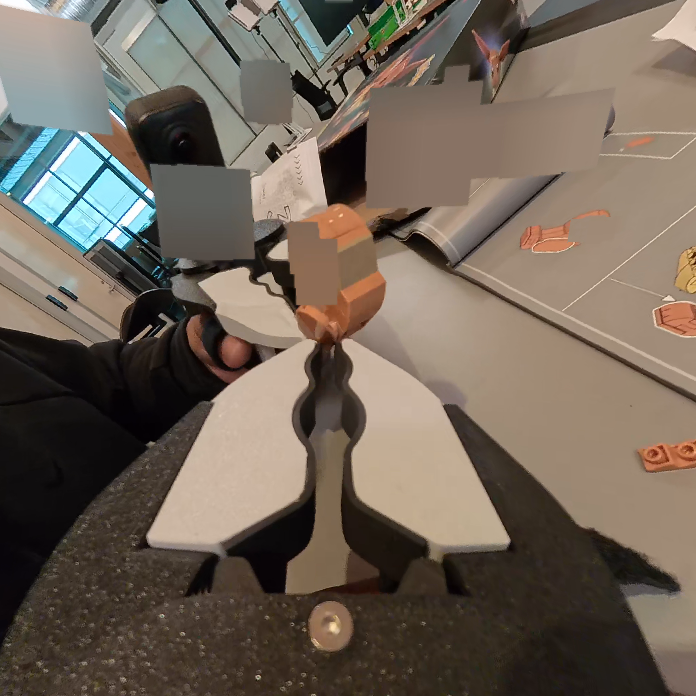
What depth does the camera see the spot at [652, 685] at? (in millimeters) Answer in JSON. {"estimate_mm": 48}
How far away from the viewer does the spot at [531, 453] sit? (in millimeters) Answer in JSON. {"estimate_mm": 157}
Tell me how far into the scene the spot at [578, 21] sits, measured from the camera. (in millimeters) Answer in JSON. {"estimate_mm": 420}
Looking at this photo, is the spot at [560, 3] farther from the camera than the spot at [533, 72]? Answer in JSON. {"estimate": true}
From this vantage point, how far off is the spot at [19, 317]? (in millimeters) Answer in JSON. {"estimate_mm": 2567}
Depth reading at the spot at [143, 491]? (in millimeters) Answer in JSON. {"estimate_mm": 68}
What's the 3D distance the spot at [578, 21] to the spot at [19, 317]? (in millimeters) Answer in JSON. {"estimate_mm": 3384}
